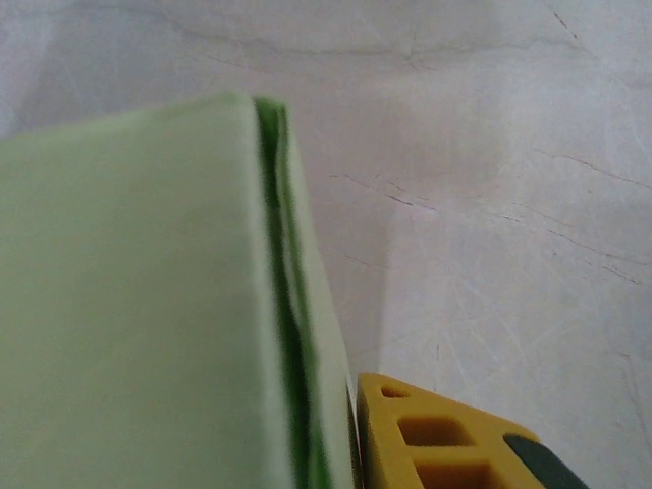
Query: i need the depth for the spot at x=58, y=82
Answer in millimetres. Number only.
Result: 188
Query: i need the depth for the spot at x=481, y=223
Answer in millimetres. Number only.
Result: 135
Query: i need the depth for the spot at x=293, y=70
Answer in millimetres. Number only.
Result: 175
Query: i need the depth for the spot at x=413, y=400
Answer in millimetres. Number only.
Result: 75
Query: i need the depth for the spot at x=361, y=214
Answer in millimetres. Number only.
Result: 141
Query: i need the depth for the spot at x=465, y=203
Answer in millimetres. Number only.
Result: 139
